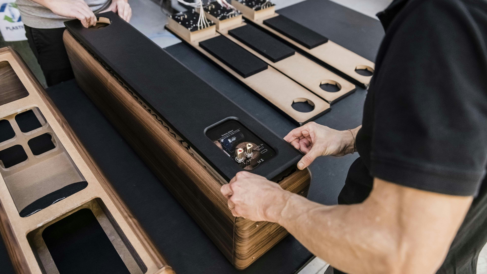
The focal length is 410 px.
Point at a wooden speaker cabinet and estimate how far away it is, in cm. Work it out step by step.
Position in the image: (182, 131)
Edge pixels: (77, 22), (283, 236)
Apparent size = √((283 − 77)² + (236 − 22)²) = 297 px
True size ≈ 72.1 cm
Depth = focal length × true size ÷ apparent size = 410 × 72.1 ÷ 297 = 99.5 cm
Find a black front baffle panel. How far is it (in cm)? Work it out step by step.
Position in the image: (177, 93)
Edge pixels: (67, 21), (283, 171)
Apparent size = √((283 − 67)² + (171 − 21)²) = 263 px
True size ≈ 66.4 cm
Depth = focal length × true size ÷ apparent size = 410 × 66.4 ÷ 263 = 103.5 cm
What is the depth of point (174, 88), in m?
1.037
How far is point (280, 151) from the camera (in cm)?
88.2
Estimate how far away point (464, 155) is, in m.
0.548
